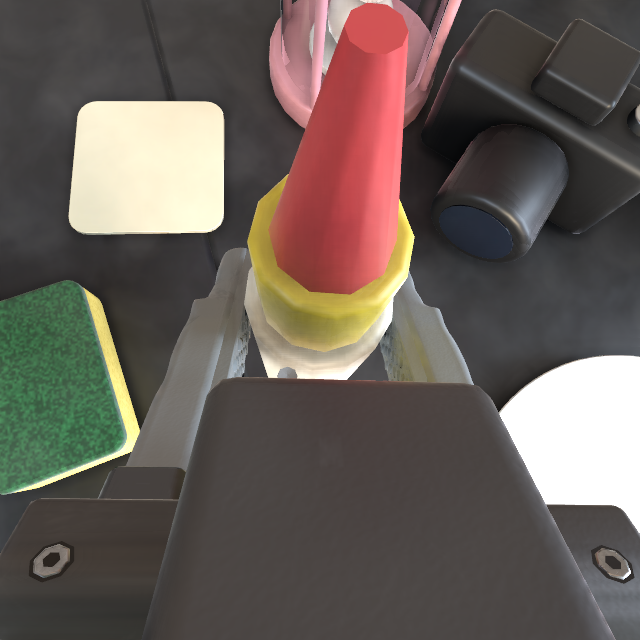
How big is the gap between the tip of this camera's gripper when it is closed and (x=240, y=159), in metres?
0.17

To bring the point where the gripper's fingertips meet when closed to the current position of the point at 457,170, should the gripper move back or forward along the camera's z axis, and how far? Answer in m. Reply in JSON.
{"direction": "forward", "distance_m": 0.092}

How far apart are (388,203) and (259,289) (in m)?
0.04

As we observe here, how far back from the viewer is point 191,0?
0.34 m

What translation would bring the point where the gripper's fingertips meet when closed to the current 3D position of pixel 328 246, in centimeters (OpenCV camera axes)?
(0.3, 0.6, -9.7)

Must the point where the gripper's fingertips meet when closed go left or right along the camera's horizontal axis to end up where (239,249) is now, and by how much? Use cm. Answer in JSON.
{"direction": "left", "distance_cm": 2.5}

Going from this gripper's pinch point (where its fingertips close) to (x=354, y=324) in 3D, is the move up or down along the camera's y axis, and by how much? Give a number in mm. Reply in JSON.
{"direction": "down", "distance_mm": 18}

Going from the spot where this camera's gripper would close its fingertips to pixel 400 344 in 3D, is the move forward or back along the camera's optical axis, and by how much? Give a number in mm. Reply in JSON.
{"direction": "back", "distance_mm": 50}

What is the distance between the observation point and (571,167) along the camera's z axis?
0.26 meters

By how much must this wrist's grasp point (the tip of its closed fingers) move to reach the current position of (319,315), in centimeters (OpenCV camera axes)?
(0.2, 1.6, -8.3)

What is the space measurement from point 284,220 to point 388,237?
17 millimetres

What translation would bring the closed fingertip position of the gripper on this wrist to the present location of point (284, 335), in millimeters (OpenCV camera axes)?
(-6, 21, -56)

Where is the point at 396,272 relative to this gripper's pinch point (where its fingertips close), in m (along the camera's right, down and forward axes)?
(0.016, 0.008, -0.082)

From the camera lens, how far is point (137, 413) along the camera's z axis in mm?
263

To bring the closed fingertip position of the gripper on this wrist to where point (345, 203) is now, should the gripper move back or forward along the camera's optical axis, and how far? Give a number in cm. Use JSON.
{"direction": "back", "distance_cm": 10.6}

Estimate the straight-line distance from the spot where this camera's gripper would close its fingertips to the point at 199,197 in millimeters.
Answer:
159

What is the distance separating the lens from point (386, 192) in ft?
0.21

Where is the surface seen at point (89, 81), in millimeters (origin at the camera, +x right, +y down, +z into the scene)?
(-155, -160, 314)

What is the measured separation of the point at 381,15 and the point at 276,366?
0.10 metres

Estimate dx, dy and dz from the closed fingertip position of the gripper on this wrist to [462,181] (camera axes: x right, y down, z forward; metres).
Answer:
(0.078, -0.057, 0.081)
